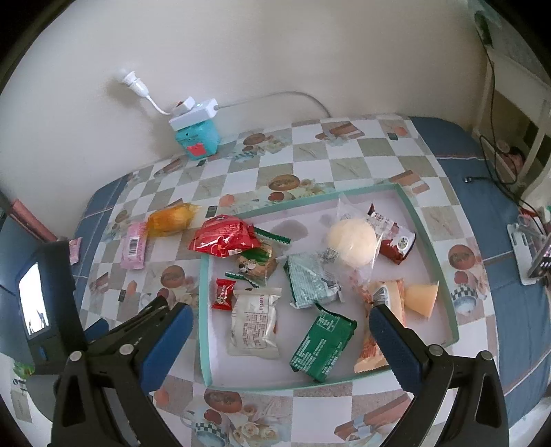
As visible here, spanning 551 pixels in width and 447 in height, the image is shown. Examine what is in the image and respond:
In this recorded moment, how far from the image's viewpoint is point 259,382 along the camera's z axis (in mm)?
206

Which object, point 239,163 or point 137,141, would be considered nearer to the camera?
point 239,163

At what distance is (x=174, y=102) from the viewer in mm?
372

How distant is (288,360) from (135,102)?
0.626 m

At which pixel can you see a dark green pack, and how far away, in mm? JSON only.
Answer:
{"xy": [324, 344], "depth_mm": 192}

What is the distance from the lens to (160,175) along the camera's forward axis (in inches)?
18.53

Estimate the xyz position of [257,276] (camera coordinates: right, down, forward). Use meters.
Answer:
(-0.027, 0.041, 0.258)

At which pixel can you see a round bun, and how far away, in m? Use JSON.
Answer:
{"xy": [351, 244], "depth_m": 0.200}

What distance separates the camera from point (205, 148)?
0.426 meters

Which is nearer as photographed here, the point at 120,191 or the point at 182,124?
the point at 182,124

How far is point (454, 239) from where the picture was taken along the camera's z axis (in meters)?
0.231

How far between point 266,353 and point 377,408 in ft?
0.480

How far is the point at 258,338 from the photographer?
21.4 centimetres

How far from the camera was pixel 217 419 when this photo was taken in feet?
0.612

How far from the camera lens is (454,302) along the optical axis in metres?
0.194

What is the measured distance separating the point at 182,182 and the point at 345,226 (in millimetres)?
376

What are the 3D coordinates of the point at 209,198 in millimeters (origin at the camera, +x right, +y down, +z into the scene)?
(-131, -83, 374)

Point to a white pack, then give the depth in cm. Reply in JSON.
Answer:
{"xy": [254, 319], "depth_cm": 22.6}

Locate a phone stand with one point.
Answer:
[530, 254]

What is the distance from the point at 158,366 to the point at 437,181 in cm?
42.0

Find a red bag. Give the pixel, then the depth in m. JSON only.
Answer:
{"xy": [224, 237], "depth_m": 0.254}

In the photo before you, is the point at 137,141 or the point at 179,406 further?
the point at 137,141
